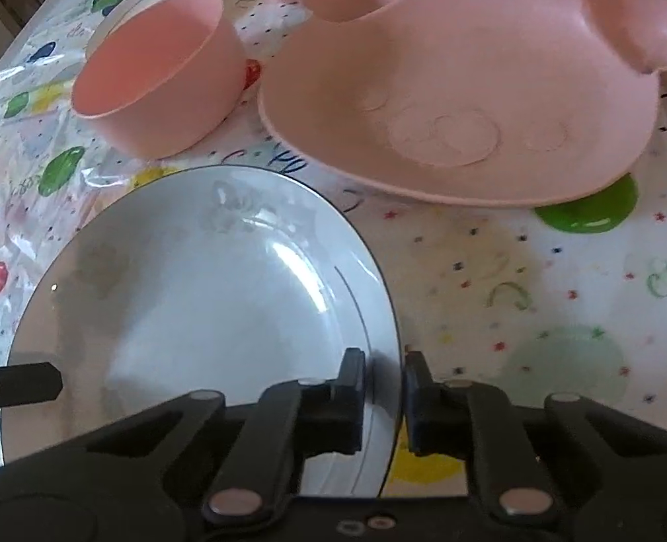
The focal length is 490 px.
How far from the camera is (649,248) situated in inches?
6.67

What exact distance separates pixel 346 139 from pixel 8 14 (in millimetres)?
2554

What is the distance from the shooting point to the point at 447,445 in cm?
9.3

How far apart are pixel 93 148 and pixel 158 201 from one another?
6.56 inches

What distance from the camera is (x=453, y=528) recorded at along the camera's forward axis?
5.3 cm

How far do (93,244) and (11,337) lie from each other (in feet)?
0.43

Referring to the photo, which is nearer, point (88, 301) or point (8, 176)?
point (88, 301)

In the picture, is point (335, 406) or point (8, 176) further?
point (8, 176)

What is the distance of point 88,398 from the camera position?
198 mm

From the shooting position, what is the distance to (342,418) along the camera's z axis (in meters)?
0.10

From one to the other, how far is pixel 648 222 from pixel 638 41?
4.15 inches

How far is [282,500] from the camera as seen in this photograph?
6.1 centimetres

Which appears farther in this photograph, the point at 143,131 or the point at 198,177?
the point at 143,131

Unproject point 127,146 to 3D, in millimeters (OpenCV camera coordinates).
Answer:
(-124, -72, 271)

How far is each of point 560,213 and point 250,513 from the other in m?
0.18

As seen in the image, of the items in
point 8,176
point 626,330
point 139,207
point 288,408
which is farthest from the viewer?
point 8,176

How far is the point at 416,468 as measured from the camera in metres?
0.17

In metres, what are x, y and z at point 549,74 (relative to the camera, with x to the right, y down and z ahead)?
(0.110, -0.101, 0.222)

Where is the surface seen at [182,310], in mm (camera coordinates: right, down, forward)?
(-64, 17, 203)

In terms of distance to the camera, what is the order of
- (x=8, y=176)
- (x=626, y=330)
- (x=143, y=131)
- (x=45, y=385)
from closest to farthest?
(x=626, y=330), (x=45, y=385), (x=143, y=131), (x=8, y=176)

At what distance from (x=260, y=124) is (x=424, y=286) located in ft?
0.47

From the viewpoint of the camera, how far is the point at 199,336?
19.7 cm

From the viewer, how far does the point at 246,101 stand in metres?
0.29
